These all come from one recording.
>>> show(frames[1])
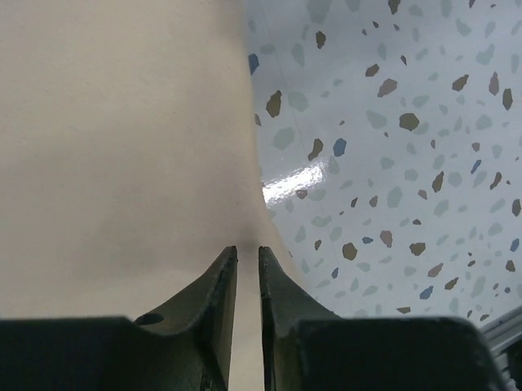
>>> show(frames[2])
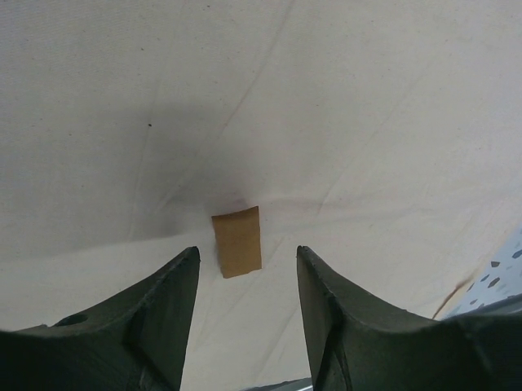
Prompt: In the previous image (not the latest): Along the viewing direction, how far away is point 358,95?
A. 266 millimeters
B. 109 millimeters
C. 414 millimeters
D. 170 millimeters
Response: A. 266 millimeters

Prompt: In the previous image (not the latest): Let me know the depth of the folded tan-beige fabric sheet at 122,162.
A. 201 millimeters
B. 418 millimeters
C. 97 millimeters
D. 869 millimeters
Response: A. 201 millimeters

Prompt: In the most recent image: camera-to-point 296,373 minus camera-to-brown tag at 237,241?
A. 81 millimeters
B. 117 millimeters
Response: B. 117 millimeters

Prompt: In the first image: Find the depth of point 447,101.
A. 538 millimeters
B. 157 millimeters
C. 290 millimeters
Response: C. 290 millimeters

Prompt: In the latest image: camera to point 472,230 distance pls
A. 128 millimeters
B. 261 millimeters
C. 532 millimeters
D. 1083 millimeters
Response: B. 261 millimeters

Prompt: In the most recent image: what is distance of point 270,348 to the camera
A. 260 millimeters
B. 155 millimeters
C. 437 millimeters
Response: A. 260 millimeters

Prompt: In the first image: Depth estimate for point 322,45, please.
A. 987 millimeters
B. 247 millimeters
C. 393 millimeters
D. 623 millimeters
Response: B. 247 millimeters

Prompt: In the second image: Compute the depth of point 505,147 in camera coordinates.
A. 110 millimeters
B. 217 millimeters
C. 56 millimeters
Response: B. 217 millimeters

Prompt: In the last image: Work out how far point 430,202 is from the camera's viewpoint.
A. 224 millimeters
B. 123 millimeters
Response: A. 224 millimeters

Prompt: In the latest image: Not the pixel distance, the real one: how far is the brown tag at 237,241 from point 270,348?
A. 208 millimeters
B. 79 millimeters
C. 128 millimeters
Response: C. 128 millimeters

